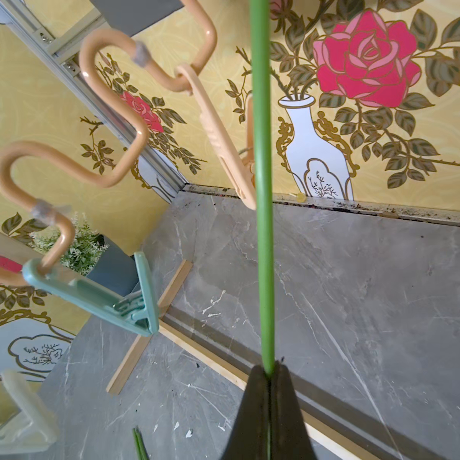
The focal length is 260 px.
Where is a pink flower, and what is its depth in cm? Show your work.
Location: (367, 71)
Edge pixels: (316, 40), (420, 74)
Size in pixels = sqrt((420 - 316)**2 + (74 - 40)**2) = 109 px
True size ~ 13.4 cm
Distance from the camera = focal length * true size / size in pixels = 260 * 13.4 / 109 = 32.0 cm
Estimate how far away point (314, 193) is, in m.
0.577
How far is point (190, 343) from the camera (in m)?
0.449
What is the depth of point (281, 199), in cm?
60.6
